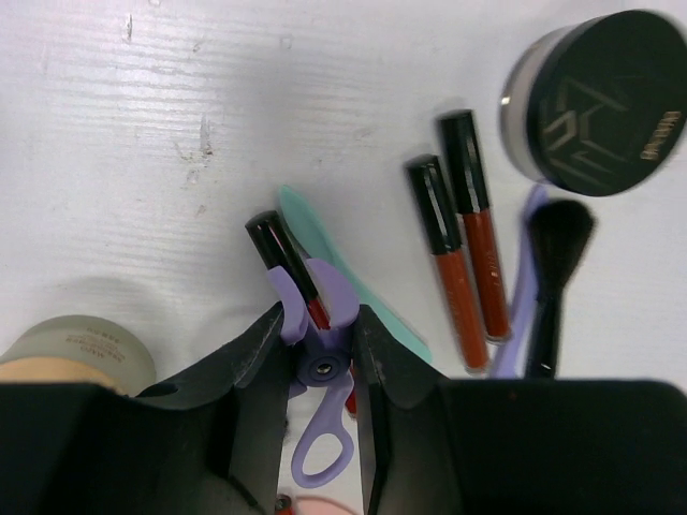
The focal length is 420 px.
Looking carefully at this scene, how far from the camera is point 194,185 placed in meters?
0.153

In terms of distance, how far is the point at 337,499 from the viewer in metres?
0.217

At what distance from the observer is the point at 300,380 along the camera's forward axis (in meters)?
0.138

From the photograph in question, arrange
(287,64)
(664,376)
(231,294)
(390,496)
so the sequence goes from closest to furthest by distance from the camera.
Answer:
(390,496) < (287,64) < (231,294) < (664,376)

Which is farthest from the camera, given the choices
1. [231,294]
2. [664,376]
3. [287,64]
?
[664,376]

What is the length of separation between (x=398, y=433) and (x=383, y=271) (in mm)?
133

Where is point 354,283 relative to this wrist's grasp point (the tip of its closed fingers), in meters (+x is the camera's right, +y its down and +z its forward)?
(0.012, -0.009, 0.026)

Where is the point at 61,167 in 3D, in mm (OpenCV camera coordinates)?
(-96, -33, 143)

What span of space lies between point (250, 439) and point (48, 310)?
124mm

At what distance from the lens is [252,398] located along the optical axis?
3.20 inches

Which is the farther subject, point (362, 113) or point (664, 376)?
point (664, 376)

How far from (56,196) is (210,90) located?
2.61 inches

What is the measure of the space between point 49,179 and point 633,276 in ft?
0.837

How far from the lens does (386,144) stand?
161 mm

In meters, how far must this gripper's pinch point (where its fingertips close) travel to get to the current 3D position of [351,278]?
0.029

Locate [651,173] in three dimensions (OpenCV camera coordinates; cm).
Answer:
(11.8, -3.5, 15.6)

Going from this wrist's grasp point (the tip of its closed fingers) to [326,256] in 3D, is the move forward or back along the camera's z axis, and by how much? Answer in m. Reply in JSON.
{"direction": "forward", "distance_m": 0.019}

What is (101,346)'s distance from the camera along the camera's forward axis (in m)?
0.150

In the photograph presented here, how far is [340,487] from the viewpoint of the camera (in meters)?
0.215

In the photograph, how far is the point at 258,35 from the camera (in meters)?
0.141

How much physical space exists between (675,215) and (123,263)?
9.65 inches

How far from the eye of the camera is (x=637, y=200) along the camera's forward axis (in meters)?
0.189

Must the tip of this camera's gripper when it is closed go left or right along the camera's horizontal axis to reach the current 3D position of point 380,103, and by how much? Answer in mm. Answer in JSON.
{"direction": "right", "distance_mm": 21}

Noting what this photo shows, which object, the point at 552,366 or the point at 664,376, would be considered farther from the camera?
the point at 664,376

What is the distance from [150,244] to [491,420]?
152mm

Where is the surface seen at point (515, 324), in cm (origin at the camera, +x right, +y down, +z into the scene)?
(8.2, 2.8, 19.5)

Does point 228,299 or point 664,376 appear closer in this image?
point 228,299
